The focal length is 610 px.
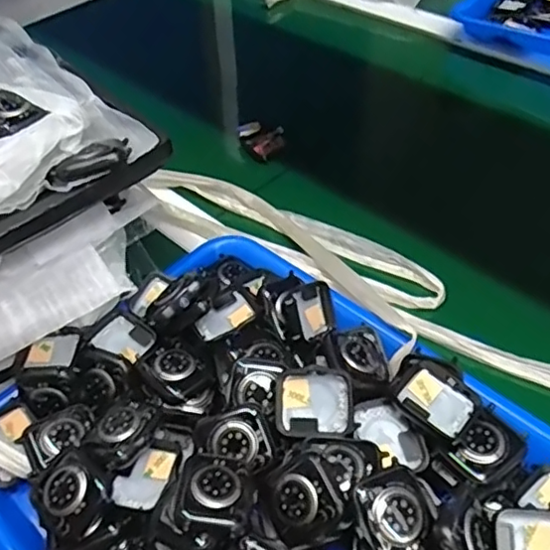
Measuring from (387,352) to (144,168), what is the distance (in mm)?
193

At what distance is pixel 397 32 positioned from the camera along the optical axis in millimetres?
801

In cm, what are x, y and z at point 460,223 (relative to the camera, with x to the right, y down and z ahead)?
(30.7, -8.6, 101.7)

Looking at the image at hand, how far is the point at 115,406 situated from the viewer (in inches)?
14.27

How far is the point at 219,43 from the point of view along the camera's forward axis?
3.334ft

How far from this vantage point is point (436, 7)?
76.8cm

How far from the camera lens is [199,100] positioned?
1118 mm

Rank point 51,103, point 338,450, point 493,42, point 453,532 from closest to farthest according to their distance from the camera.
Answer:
1. point 453,532
2. point 338,450
3. point 51,103
4. point 493,42

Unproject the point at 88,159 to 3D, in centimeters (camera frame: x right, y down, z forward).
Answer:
(-11.1, -6.9, 35.5)

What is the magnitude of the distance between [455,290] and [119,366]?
807 mm

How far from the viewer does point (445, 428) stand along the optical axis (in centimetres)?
33.7

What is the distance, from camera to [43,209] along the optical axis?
350mm

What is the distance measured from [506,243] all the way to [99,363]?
0.814m

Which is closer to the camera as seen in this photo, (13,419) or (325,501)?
(325,501)

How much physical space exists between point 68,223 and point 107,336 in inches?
3.16

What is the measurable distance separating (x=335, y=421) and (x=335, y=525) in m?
0.057

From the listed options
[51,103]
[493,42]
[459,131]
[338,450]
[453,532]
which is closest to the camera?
[453,532]

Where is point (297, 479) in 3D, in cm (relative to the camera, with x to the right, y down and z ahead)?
(1.1, 10.2, 30.9)

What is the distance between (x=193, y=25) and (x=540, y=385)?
34.32 inches

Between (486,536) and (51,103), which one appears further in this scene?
(51,103)

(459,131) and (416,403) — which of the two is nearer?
(416,403)

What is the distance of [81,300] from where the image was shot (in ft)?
1.234

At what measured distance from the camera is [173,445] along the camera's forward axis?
0.355 m
